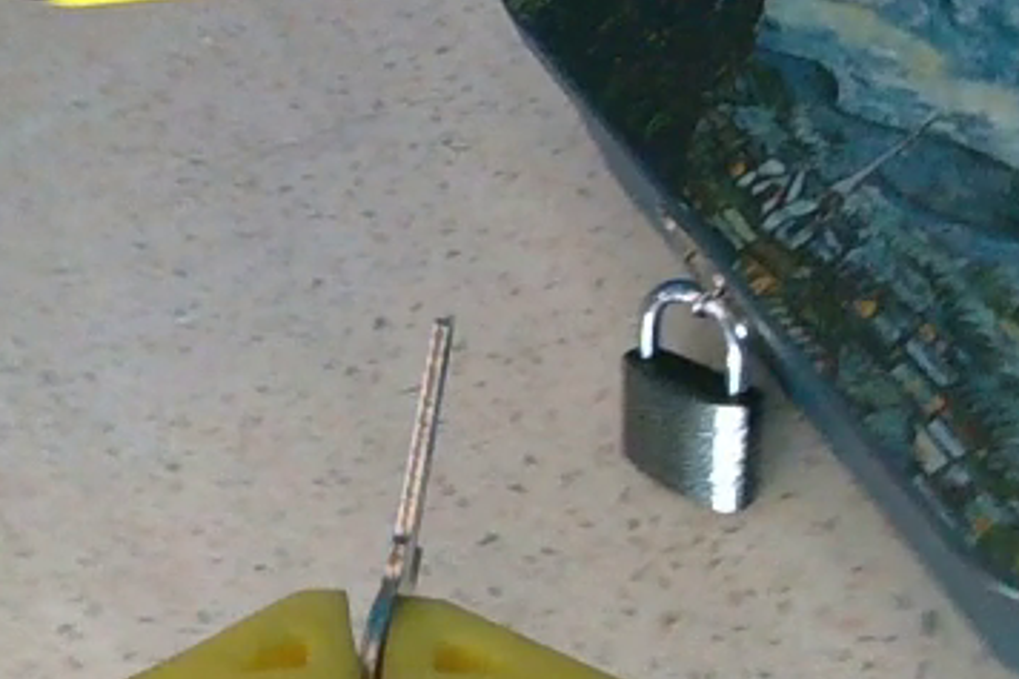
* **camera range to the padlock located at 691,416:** 0.237 m.
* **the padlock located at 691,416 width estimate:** 0.029 m.
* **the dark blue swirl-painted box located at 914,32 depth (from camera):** 0.201 m.
